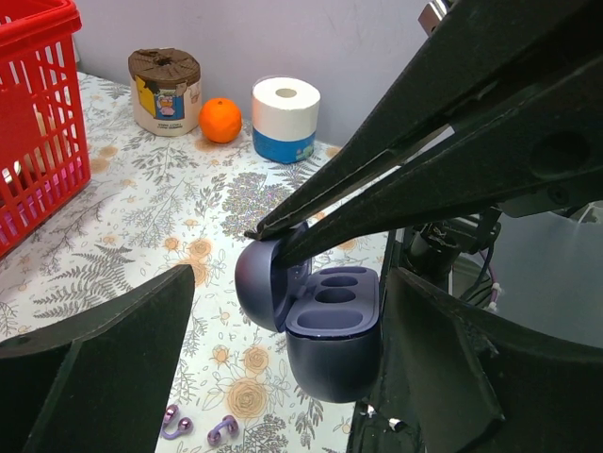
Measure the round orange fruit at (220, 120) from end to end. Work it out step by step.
Physical span ≈ 7.4 cm
Endpoints: (220, 98), (220, 142)
Span in pixels = 142 - 98 = 44 px
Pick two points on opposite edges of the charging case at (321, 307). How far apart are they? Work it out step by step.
Physical span ≈ 5.0 cm
Endpoints: (271, 240), (375, 379)
Span in pixels = sqrt((375 - 271)^2 + (379 - 240)^2) = 174 px
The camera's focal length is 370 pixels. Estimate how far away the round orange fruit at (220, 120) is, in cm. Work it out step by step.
Distance from the camera = focal length * physical span / span in pixels = 370 * 7.4 / 44 = 62.2 cm
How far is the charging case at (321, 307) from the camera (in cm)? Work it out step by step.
Distance from the camera = focal length * physical span / span in pixels = 370 * 5.0 / 174 = 10.6 cm
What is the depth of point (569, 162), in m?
0.068
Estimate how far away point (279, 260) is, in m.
0.111
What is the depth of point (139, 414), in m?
0.101
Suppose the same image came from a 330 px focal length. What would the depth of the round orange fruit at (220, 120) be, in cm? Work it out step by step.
Distance from the camera = focal length * physical span / span in pixels = 330 * 7.4 / 44 = 55.5 cm
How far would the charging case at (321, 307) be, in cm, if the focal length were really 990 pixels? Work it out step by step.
Distance from the camera = focal length * physical span / span in pixels = 990 * 5.0 / 174 = 28.4 cm
